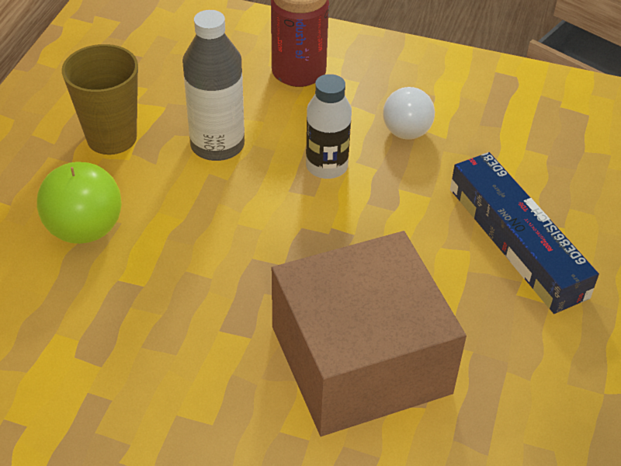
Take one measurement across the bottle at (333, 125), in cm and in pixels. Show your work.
Actual size: about 4.5 cm
Endpoints: (306, 125), (350, 126)
Apparent size = sqrt((350 - 306)^2 + (126 - 125)^2) = 44 px
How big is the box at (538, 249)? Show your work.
Actual size: about 18.8 cm
Endpoints: (465, 160), (582, 301)
Apparent size = sqrt((582 - 465)^2 + (301 - 160)^2) = 183 px
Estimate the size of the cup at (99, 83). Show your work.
Actual size: about 11.5 cm
Endpoints: (99, 44), (99, 153)
Apparent size = 153 - 44 = 109 px
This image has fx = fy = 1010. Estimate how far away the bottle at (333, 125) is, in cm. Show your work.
Distance = focal length * actual size / apparent size = 1010 * 4.5 / 44 = 103.3 cm
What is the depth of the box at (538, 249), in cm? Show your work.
Distance = focal length * actual size / apparent size = 1010 * 18.8 / 183 = 103.8 cm
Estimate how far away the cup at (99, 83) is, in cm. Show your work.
Distance = focal length * actual size / apparent size = 1010 * 11.5 / 109 = 106.6 cm
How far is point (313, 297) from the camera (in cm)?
85.1
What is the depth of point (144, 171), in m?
1.074
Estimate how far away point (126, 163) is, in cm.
108.1
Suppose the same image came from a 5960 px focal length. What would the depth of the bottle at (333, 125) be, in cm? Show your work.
Distance = focal length * actual size / apparent size = 5960 * 4.5 / 44 = 609.5 cm
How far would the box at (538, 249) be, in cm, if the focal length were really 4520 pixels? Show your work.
Distance = focal length * actual size / apparent size = 4520 * 18.8 / 183 = 464.3 cm
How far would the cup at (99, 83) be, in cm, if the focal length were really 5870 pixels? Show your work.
Distance = focal length * actual size / apparent size = 5870 * 11.5 / 109 = 619.3 cm
